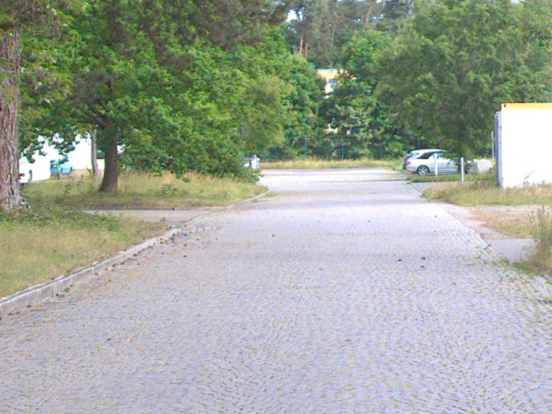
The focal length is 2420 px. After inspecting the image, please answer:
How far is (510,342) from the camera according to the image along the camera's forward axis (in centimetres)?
2017

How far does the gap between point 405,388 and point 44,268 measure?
558 inches

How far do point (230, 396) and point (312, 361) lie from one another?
270cm

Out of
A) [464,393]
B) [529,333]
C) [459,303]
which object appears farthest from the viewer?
[459,303]

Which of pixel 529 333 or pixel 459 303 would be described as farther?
pixel 459 303

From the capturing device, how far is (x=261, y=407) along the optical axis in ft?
49.1

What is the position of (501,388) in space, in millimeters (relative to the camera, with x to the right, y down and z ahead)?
(1517, 1214, 16268)

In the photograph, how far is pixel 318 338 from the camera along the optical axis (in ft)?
67.4

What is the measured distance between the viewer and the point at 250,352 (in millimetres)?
19023

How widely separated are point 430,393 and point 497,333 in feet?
19.0

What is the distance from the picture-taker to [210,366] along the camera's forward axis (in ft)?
58.3

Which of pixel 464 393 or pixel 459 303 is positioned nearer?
pixel 464 393

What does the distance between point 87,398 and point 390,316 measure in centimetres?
799

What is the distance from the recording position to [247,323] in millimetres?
22626

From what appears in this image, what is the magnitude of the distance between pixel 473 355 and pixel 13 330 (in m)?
6.08

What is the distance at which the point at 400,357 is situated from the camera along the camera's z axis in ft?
60.3

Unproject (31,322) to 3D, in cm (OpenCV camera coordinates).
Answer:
(-244, 114, 2428)

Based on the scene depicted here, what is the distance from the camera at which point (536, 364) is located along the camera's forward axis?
18.3 meters

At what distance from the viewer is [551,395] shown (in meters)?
15.8

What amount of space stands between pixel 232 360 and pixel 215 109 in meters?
55.2

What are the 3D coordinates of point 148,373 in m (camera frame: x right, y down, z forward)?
(-0.91, 1.18, 17.30)

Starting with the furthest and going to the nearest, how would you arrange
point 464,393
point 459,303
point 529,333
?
point 459,303, point 529,333, point 464,393
